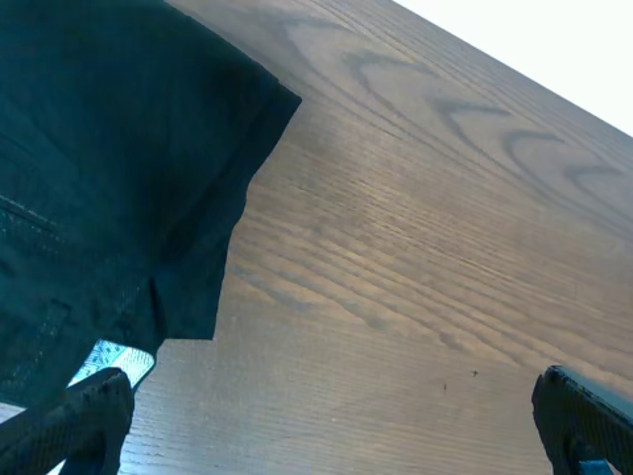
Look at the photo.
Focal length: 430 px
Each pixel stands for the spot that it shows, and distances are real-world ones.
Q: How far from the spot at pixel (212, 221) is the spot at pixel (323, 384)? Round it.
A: 17 cm
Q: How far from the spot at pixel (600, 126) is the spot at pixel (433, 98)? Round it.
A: 28 cm
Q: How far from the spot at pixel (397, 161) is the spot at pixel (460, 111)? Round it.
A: 11 cm
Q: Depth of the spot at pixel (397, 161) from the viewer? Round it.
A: 43 cm
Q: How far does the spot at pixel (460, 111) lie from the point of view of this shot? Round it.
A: 47 cm
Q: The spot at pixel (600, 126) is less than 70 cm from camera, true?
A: yes
